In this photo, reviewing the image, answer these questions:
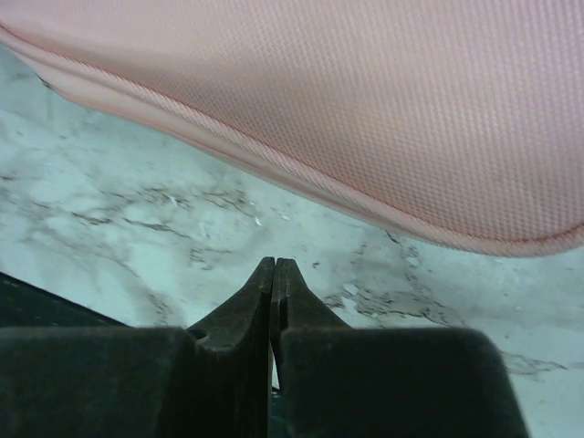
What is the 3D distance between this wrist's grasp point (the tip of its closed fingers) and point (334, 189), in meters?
0.06

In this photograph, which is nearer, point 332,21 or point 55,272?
point 332,21

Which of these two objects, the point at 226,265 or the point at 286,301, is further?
the point at 226,265

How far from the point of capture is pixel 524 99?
88mm

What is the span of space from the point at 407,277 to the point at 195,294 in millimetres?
131

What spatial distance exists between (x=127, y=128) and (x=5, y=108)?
93 mm

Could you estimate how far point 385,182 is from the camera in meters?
0.10

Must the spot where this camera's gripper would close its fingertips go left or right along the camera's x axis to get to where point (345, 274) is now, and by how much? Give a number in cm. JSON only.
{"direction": "right", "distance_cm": 3.6}

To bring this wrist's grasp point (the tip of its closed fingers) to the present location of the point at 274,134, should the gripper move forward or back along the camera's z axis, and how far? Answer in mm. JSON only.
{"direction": "back", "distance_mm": 46}

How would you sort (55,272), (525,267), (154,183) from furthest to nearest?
(55,272), (154,183), (525,267)

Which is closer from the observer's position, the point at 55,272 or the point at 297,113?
the point at 297,113

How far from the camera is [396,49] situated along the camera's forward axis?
0.09 m

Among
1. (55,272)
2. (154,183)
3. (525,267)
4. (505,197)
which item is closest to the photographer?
(505,197)

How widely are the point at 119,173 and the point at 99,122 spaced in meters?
0.03

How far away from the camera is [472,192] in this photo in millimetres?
94

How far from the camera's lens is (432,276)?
0.638 feet

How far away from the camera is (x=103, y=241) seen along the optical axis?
23.9 cm

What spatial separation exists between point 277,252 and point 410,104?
134mm

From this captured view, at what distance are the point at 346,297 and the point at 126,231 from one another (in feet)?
0.48

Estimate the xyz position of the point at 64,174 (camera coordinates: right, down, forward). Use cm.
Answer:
(-15.2, -3.0, 23.6)

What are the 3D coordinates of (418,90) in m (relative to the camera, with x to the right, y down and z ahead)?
(0.032, -0.034, 0.092)

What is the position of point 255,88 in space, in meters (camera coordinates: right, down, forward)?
(-0.011, -0.037, 0.101)

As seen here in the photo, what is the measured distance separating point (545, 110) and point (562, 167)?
1.5cm

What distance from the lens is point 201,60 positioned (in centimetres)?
10.4

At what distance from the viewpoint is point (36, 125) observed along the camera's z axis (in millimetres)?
233

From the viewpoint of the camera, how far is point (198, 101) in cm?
10.7

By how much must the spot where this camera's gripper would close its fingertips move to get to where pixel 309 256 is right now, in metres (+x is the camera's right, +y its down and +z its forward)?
(0.016, 0.003, 0.059)
